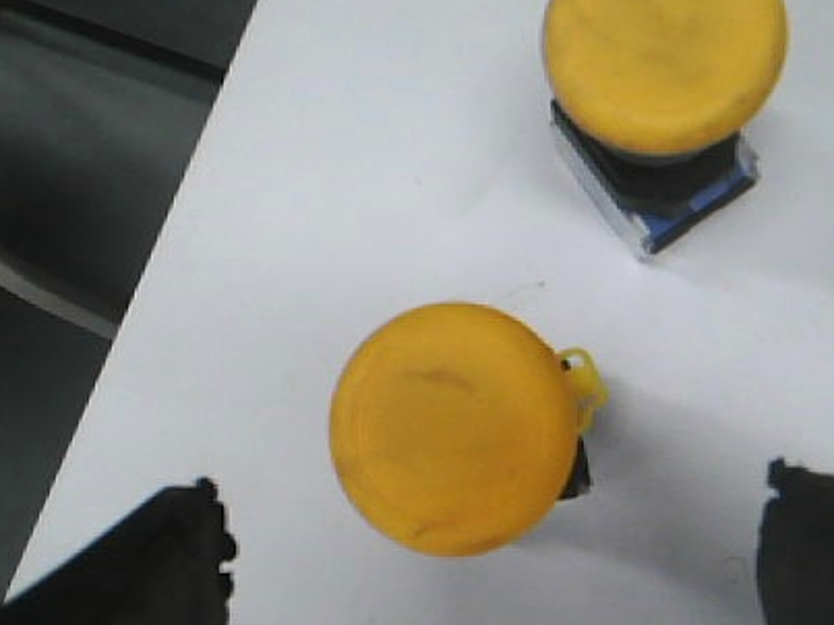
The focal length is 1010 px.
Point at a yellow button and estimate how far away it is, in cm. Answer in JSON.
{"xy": [665, 21], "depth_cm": 15.9}
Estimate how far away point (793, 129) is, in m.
0.23
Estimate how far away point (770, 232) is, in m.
0.23
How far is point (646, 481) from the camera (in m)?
0.22
